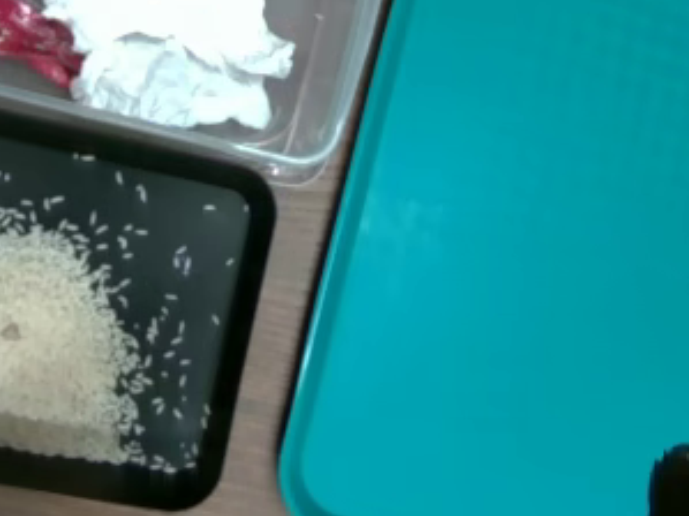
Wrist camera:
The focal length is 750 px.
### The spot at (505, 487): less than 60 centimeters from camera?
Yep

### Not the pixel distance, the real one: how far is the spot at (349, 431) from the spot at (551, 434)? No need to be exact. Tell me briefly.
Looks like 13 centimeters.

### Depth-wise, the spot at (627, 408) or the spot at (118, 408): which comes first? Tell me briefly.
The spot at (118, 408), by the look of it.

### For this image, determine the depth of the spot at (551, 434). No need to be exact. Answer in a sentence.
That's 48 centimeters.

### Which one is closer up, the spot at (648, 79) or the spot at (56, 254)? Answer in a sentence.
Pretty sure it's the spot at (56, 254).

